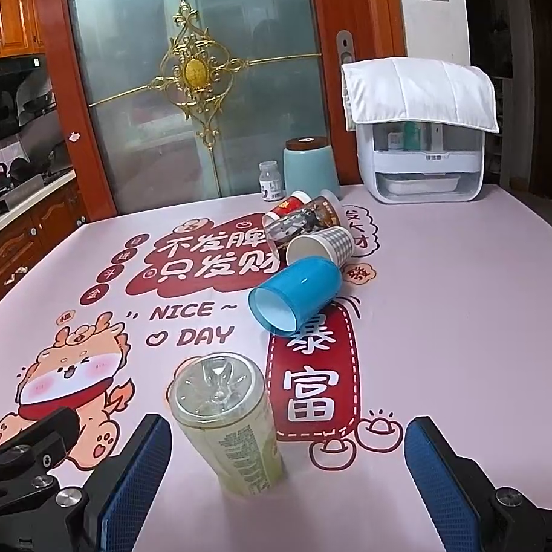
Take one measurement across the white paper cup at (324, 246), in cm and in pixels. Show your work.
True size ≈ 9.4 cm
Endpoints: (287, 244), (354, 248)
Size in pixels = sqrt((354 - 287)^2 + (248 - 244)^2) = 67 px
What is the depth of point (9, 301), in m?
0.628
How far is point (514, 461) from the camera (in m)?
0.263
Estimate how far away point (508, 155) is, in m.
2.670
